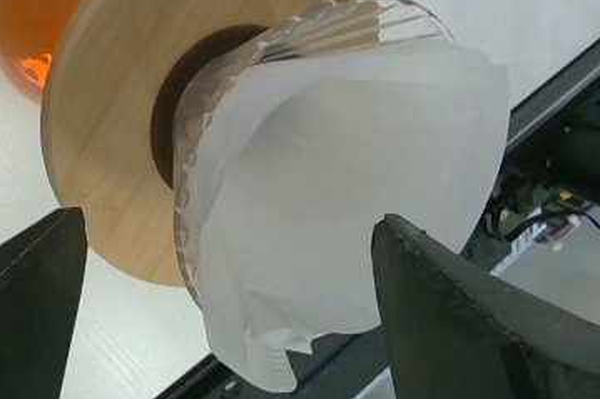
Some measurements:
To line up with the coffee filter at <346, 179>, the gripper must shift right.
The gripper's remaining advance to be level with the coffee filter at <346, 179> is 2.6 centimetres.
